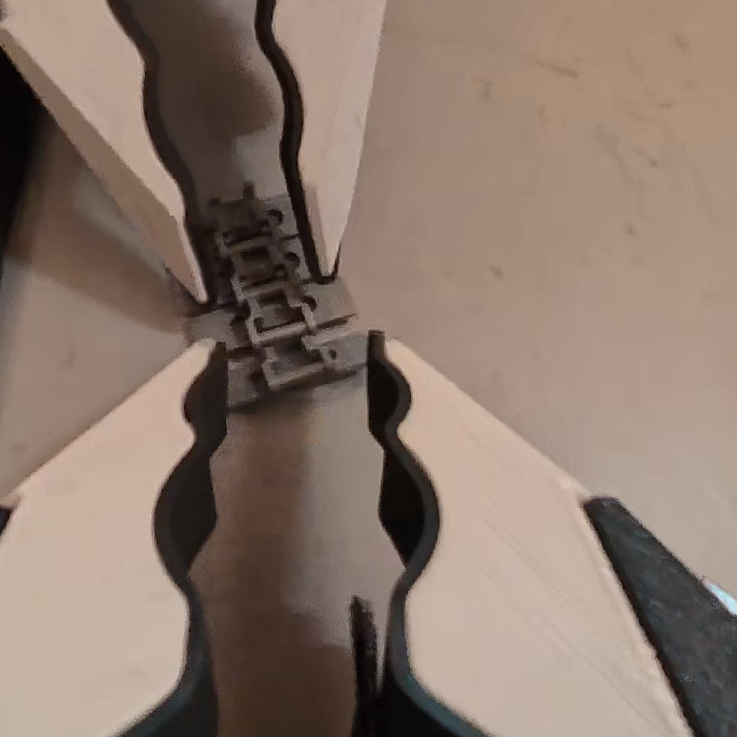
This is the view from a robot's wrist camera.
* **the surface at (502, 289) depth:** 193 mm.
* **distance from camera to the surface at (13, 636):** 72 mm.
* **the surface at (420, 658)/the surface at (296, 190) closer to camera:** The surface at (420, 658).
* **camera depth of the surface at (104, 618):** 75 mm.
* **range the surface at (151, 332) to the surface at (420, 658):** 124 mm.
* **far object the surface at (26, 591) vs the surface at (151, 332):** The surface at (151, 332).
